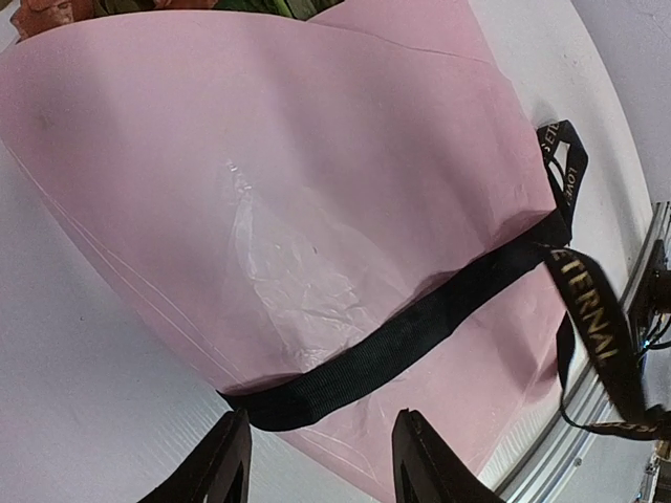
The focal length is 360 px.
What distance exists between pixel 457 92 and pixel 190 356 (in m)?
0.180

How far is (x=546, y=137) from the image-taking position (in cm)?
26.2

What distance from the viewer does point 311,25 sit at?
0.130 metres

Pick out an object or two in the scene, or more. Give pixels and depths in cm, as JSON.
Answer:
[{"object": "pink paper", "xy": [315, 126], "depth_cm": 13.2}]

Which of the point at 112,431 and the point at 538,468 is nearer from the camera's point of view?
the point at 112,431

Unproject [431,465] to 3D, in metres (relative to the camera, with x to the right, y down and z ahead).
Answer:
(0.022, 0.047, 0.064)

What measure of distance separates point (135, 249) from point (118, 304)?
0.169ft

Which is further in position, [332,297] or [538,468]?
[538,468]

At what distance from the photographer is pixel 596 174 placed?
325 mm

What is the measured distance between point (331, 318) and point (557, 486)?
13.79 inches

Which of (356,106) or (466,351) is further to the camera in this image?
(466,351)

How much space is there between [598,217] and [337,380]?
1.185 feet

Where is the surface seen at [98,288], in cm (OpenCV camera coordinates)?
(-10.5, 2.0, 14.0)

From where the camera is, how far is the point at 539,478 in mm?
248

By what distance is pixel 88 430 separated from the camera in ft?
0.431

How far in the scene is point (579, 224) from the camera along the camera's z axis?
29.7cm

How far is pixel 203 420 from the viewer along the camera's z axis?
155 millimetres

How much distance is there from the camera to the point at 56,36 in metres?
0.091
